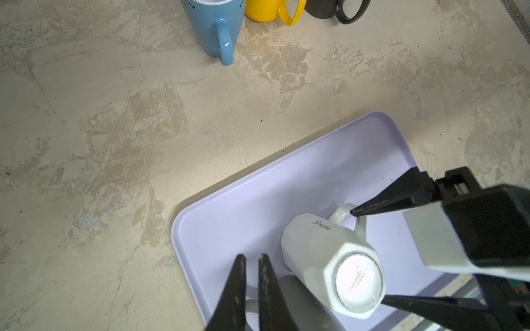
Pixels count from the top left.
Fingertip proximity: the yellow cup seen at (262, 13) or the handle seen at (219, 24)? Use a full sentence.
Relative to the fingertips, the closer of the yellow cup seen at (262, 13) and the handle seen at (219, 24) is the handle.
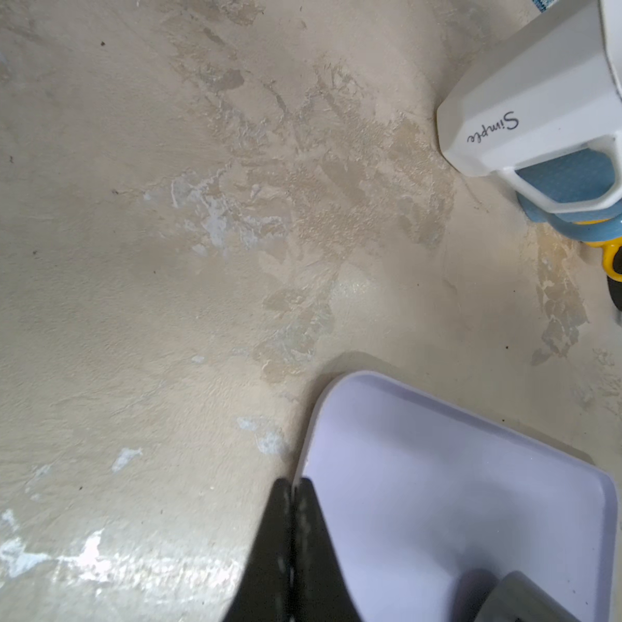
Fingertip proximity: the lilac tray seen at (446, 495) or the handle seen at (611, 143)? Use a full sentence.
Relative to the fingertips, the closer of the lilac tray seen at (446, 495) and the handle seen at (611, 143) is the lilac tray.
